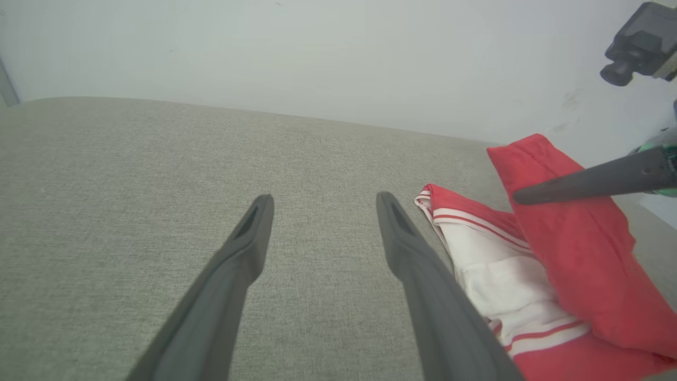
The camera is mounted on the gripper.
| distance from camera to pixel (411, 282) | 7 cm. |
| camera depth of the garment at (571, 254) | 17 cm. |
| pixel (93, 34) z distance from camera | 48 cm. |
